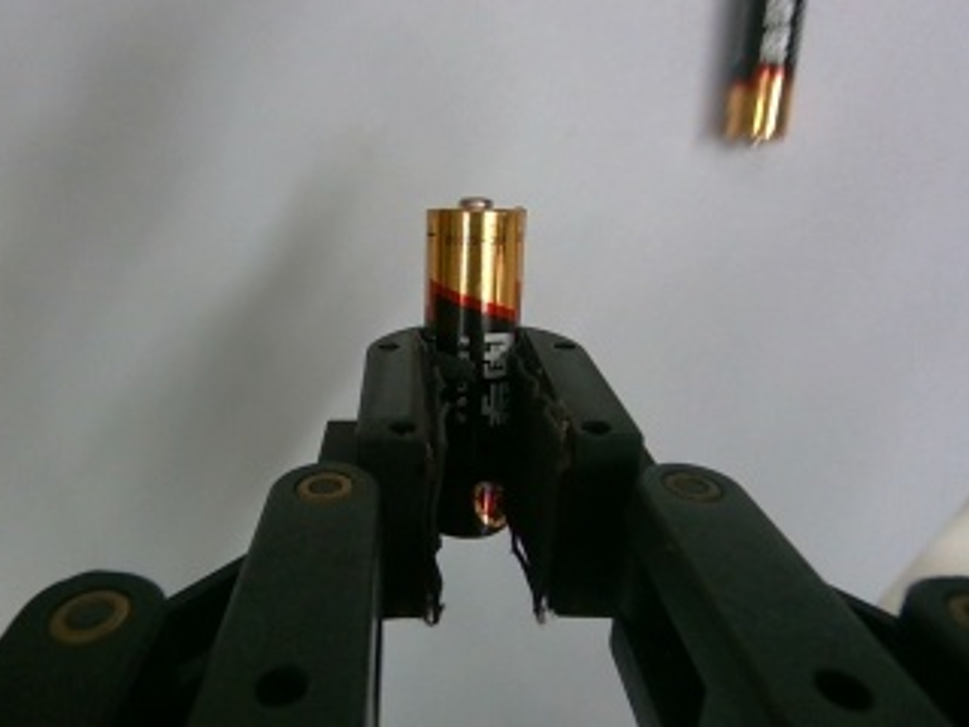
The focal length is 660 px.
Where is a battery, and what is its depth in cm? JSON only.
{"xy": [758, 107], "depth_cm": 15.8}
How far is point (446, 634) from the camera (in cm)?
19.7
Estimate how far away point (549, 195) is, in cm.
17.1
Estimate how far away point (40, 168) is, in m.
0.16
